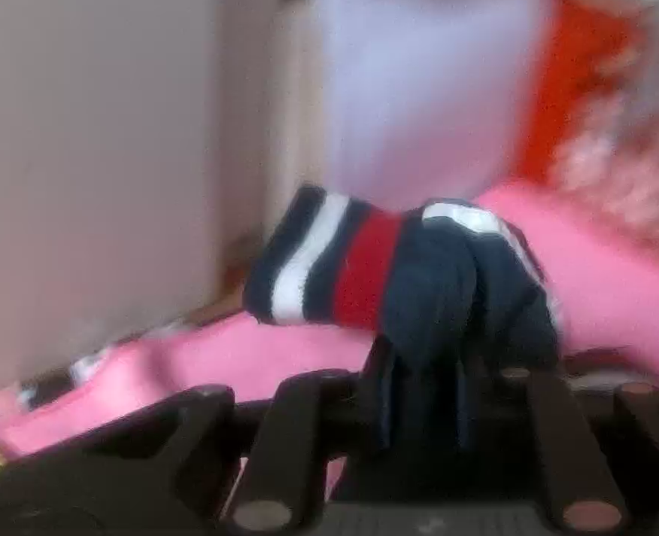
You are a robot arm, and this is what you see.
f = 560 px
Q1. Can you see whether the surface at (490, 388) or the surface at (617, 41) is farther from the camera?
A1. The surface at (617, 41)

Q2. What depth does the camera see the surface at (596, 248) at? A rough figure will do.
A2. About 0.28 m

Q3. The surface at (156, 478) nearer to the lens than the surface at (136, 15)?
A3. Yes

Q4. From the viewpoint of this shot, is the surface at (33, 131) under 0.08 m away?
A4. No

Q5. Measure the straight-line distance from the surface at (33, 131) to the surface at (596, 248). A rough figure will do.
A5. About 0.27 m

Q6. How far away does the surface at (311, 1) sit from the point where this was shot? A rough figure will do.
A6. About 0.20 m

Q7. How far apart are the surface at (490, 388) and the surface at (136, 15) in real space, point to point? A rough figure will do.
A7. About 0.15 m

